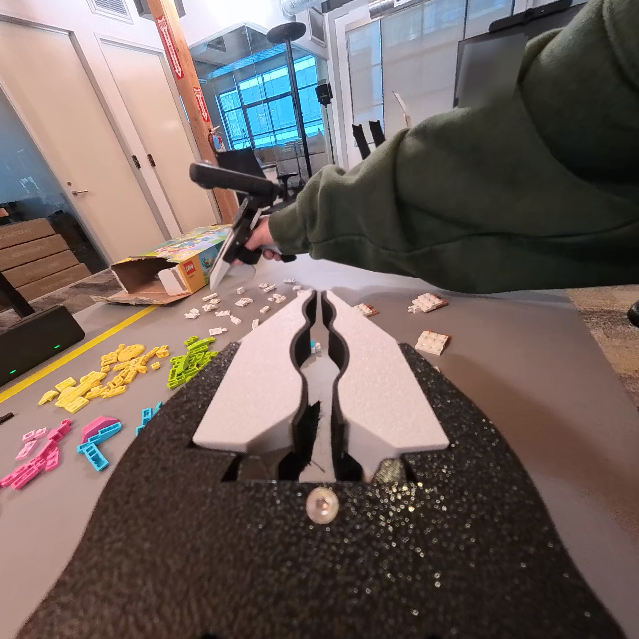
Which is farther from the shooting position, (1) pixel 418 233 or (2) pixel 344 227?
(2) pixel 344 227

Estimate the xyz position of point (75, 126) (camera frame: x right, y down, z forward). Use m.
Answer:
(-2.815, -2.228, 3.091)

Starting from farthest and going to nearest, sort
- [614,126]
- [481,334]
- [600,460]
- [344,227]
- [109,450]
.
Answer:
[344,227]
[481,334]
[109,450]
[614,126]
[600,460]

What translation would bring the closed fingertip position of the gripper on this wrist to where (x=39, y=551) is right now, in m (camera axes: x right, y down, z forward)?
(-0.177, 0.162, 0.018)

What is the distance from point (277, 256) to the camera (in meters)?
0.454

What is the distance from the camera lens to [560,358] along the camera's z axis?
0.751 feet

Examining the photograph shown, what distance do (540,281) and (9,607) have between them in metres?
0.471

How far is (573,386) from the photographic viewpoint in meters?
0.204

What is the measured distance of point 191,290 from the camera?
1.593 feet

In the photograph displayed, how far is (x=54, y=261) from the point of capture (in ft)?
9.889

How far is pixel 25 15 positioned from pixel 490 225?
15.871 ft

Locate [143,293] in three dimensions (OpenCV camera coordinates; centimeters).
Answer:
(-34.8, -5.2, 53.0)

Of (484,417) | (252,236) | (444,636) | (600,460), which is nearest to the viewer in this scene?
(444,636)

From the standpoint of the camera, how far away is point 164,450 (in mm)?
62

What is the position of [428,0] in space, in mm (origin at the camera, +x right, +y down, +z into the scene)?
(1861, -5464, 4592)

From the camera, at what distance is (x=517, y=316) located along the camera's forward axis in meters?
0.285

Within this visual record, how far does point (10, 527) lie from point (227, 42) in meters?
5.979

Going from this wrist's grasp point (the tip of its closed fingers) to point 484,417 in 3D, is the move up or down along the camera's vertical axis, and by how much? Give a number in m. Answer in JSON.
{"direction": "down", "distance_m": 0.041}

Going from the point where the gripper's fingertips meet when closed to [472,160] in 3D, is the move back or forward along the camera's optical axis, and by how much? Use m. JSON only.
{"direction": "forward", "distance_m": 0.089}

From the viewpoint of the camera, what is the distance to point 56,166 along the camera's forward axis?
2.970 meters

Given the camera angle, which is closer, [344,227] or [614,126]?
[614,126]

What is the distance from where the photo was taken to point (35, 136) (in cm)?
272.0

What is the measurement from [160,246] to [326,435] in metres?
0.570

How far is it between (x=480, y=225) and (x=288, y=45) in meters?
3.779

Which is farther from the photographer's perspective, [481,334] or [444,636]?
[481,334]

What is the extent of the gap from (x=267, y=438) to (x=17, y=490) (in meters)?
0.283

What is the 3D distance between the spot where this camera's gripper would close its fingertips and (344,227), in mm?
208
